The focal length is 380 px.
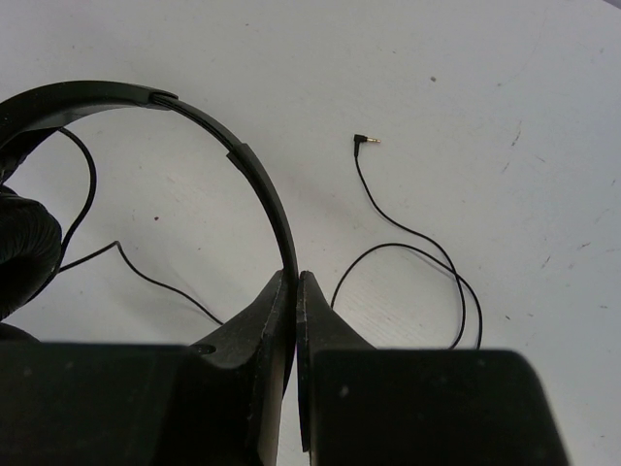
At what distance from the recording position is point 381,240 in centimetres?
37.5

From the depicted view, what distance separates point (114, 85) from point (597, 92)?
49.5 cm

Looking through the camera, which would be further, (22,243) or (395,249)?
(395,249)

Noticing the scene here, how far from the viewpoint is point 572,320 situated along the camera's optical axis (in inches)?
13.77

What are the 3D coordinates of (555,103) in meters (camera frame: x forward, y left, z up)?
(0.414, -0.270, 0.149)

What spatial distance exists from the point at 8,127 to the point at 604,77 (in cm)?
54.3

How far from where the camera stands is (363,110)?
1.366ft

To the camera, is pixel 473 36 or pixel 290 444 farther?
pixel 473 36

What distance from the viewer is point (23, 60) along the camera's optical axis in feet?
1.460

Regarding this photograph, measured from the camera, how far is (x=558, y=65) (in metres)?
0.428

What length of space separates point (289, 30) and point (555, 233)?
0.369 metres

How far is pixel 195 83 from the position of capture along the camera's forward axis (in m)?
0.430

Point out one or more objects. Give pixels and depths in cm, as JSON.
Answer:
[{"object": "plug", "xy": [359, 140], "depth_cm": 40.2}, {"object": "thin headband", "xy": [263, 189], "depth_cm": 12.3}]

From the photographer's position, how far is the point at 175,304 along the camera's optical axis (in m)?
0.362

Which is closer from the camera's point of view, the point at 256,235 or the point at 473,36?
the point at 256,235

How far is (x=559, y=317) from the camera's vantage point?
0.351 meters

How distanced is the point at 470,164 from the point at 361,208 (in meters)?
0.125

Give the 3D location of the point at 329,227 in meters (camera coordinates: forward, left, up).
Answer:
(0.380, -0.019, 0.011)
